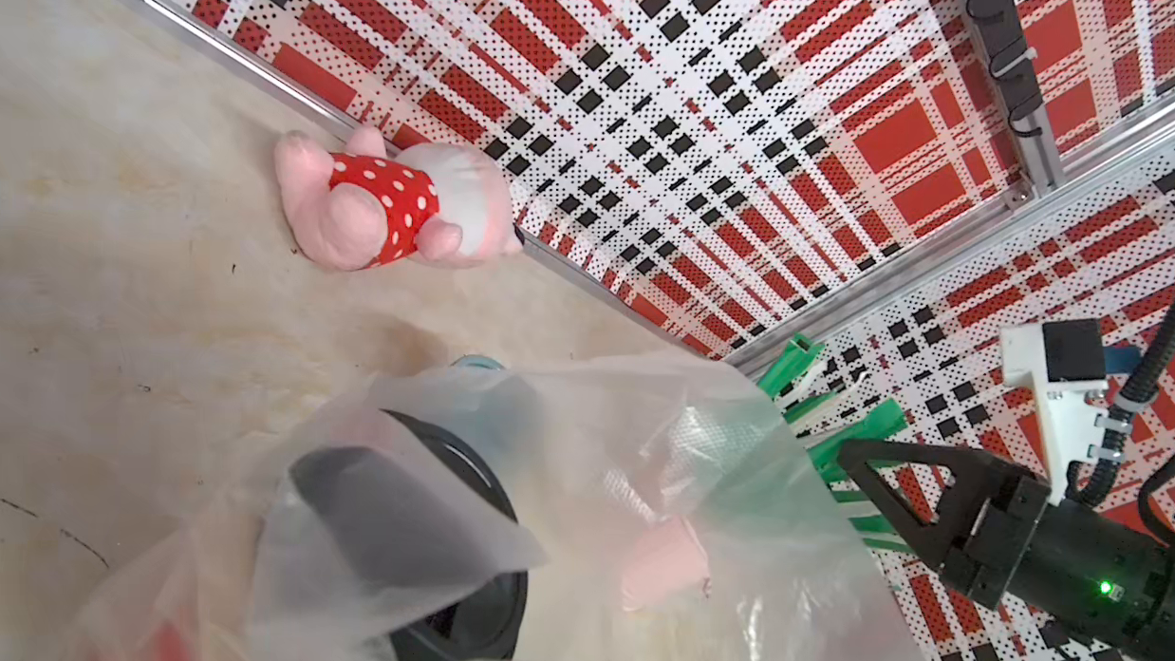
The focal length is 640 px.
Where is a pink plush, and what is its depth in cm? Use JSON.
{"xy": [375, 205], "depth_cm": 39.1}
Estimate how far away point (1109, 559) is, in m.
0.308
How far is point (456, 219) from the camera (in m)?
0.468
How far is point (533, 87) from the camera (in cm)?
59.8
